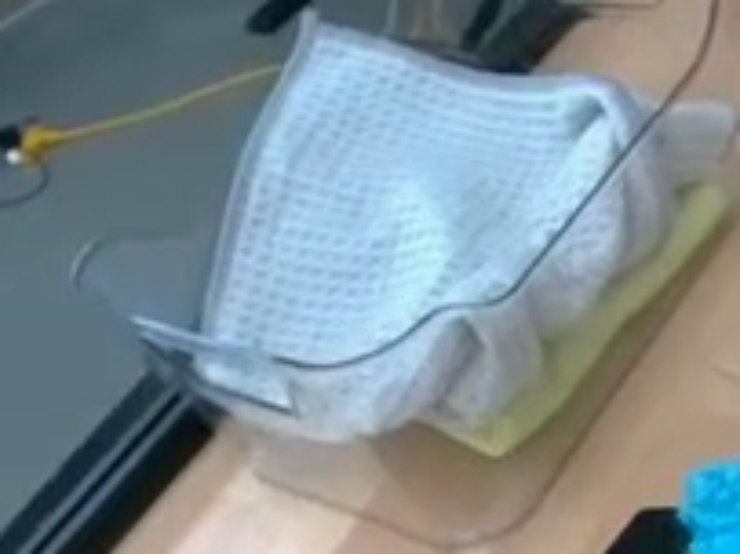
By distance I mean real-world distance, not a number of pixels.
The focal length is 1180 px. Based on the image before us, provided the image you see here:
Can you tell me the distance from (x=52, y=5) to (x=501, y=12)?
3478 millimetres

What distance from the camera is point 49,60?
3.537 metres

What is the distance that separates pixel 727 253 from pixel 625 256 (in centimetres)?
7.2

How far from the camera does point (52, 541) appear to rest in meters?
0.495

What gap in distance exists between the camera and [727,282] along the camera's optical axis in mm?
467

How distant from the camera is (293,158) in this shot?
0.509 meters

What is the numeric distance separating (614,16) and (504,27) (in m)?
0.080

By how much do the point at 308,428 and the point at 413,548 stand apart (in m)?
0.058

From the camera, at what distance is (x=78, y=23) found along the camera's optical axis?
3657 mm

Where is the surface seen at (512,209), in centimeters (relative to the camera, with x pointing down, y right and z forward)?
(-2.8, 6.1, 49.5)

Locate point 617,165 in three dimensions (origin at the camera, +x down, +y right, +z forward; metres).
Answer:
(-0.040, 0.090, 0.424)

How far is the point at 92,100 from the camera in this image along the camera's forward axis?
3.205 metres

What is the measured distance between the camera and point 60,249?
267.3 cm

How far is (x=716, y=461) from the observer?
39.9 centimetres

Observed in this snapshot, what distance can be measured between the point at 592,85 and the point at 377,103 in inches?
4.05

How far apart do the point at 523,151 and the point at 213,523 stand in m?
0.201

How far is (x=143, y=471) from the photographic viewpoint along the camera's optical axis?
1.680ft

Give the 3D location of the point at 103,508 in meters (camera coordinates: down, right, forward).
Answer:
(0.095, -0.105, 0.499)
